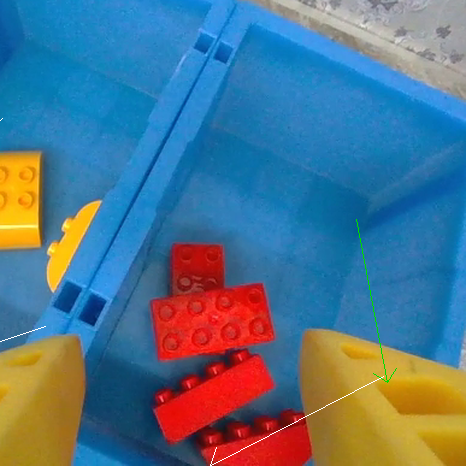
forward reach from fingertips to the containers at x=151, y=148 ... 0.125 m.
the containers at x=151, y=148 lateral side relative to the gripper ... Left.
